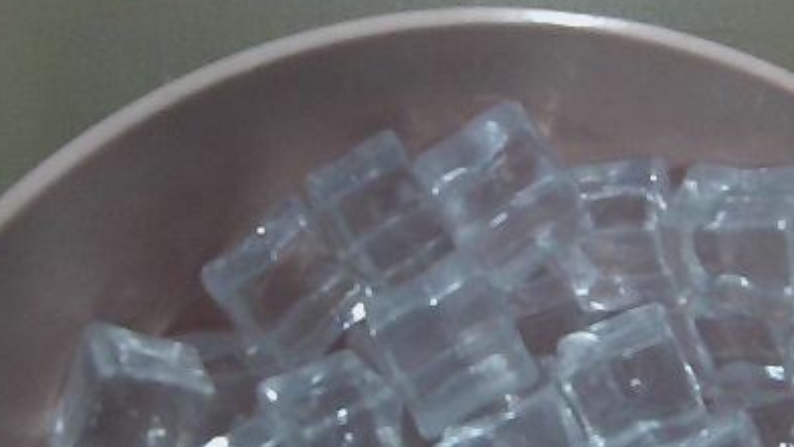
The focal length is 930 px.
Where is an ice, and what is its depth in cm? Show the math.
Location: (140, 393)
Opposite edges: (61, 397), (203, 434)
Size in pixels = √((203 - 61)² + (434 - 397)²) = 147 px
True size ≈ 2.4 cm
Distance = focal length · true size / size in pixels = 930 · 2.4 / 147 = 15.2 cm
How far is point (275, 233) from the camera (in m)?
0.169
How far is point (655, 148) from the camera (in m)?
0.171
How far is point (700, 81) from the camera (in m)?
0.156
